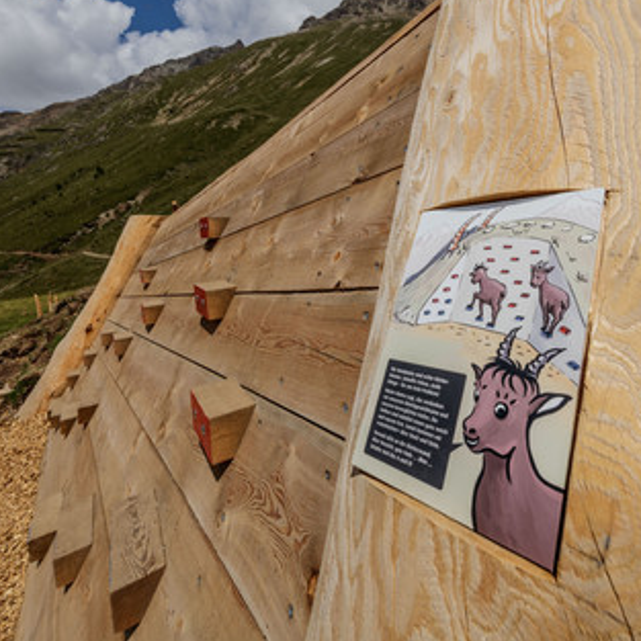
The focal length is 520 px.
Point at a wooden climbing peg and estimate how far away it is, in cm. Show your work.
Location: (220, 418)
Edges: (216, 463), (228, 379)
Size in the image = √((228 − 216)² + (463 − 379)²) = 85 px
True size ≈ 12.0 cm
Depth = focal length × true size ÷ size in the image = 520 × 12.0 ÷ 85 = 73.4 cm
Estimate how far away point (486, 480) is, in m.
0.375
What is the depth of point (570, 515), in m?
0.348
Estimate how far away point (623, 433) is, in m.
0.352
